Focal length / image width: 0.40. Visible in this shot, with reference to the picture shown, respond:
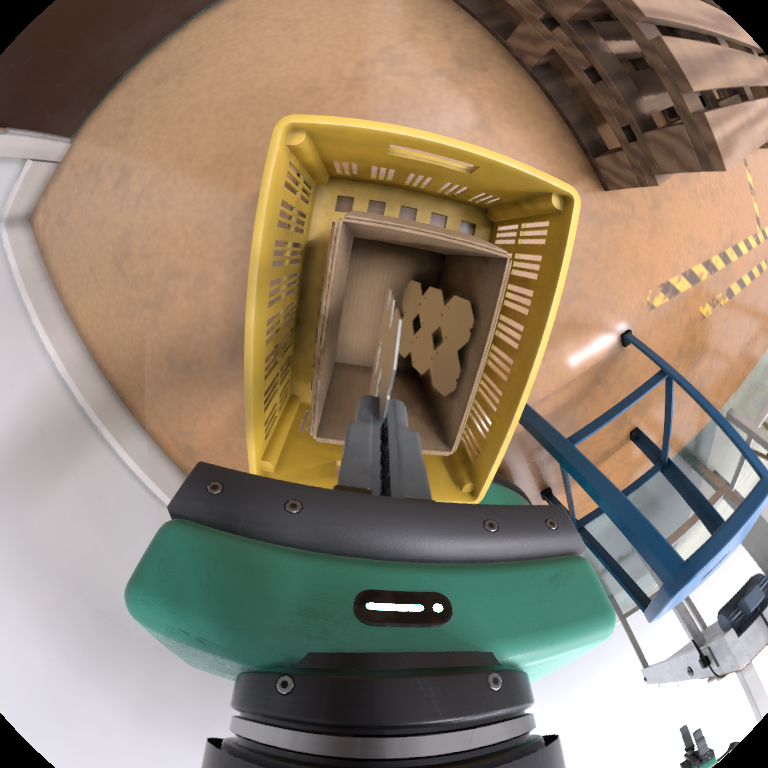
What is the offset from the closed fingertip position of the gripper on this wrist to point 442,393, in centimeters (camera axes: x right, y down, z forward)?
(7.0, -0.5, 18.4)

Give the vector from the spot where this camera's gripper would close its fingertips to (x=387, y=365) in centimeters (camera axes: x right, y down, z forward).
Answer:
(0.4, -2.5, -1.5)

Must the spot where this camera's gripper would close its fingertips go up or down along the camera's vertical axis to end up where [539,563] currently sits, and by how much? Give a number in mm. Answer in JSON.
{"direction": "down", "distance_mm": 28}

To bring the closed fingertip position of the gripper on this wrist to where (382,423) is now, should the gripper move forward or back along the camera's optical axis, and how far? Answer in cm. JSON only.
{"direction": "back", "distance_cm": 2.7}

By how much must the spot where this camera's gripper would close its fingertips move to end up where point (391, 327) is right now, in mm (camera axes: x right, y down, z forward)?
(6, -46, -1)

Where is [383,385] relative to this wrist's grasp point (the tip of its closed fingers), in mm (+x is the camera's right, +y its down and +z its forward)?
(2, -15, -11)

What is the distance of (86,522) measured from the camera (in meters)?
0.318

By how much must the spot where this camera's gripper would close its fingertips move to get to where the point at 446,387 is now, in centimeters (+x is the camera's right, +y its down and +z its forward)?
(7.3, -1.2, 17.6)

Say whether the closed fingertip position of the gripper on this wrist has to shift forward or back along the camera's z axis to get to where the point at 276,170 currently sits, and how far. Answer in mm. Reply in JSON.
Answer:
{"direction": "forward", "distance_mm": 46}

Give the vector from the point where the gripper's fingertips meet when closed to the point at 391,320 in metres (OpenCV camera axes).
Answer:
(0.007, -0.054, 0.016)

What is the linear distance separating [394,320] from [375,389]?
74 millimetres

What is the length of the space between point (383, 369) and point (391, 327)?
2.4cm

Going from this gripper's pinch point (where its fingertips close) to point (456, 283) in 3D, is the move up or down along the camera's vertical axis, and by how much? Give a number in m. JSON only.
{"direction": "up", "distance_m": 0.145}

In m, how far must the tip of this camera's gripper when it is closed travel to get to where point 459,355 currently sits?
0.196

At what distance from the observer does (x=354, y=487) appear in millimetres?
90

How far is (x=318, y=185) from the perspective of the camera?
381 mm

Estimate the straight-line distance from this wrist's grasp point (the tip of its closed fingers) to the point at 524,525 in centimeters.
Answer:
10.4

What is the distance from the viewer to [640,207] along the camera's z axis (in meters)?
0.400

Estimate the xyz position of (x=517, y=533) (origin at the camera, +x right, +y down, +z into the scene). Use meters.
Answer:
(0.035, 0.040, 0.069)

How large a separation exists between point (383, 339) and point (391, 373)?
0.099m
